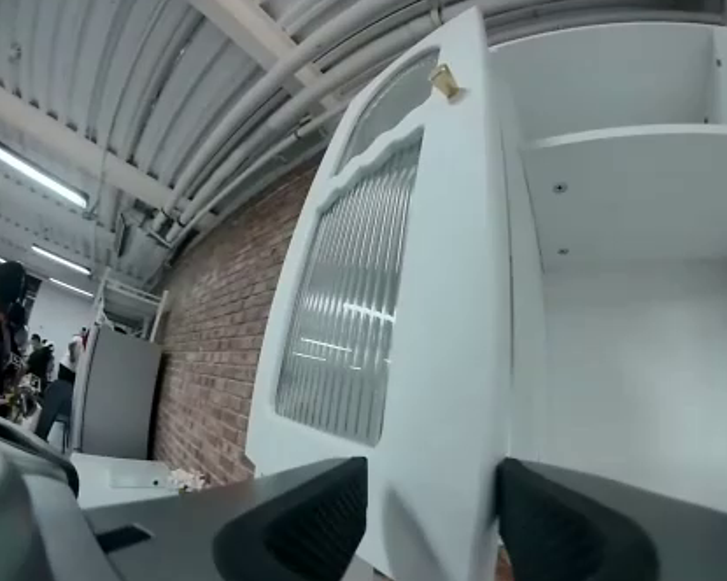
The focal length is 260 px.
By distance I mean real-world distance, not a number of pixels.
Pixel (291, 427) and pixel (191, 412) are 55.9 inches apart.
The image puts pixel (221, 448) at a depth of 35.8 inches.
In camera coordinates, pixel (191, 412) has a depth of 47.8 inches.
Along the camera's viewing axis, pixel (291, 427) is 7.1 inches out.
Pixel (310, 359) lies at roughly 7.9 inches from the camera.
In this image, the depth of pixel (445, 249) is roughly 4.8 inches.
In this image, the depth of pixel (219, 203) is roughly 79.5 inches.
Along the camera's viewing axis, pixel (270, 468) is 7.1 inches out.
